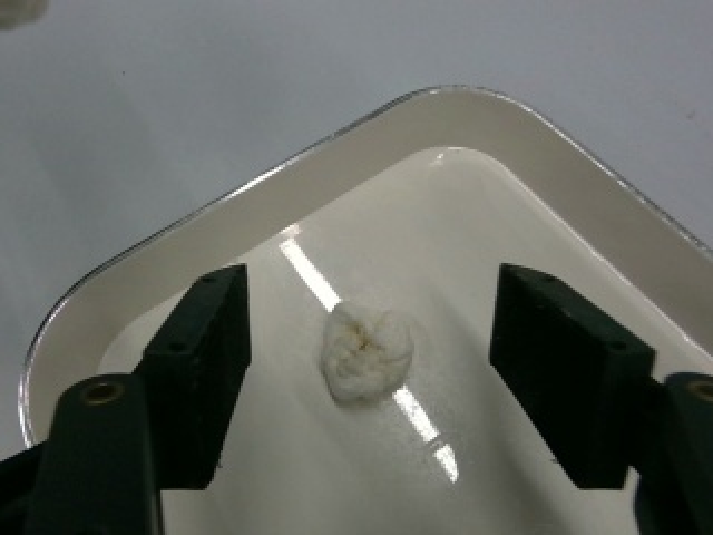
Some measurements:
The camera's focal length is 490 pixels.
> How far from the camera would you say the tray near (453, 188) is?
about 14.5cm
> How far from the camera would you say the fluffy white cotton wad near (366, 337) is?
about 11.5cm
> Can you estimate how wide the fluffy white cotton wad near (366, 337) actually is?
about 2.1cm
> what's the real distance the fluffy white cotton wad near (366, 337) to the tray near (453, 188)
about 5.8cm
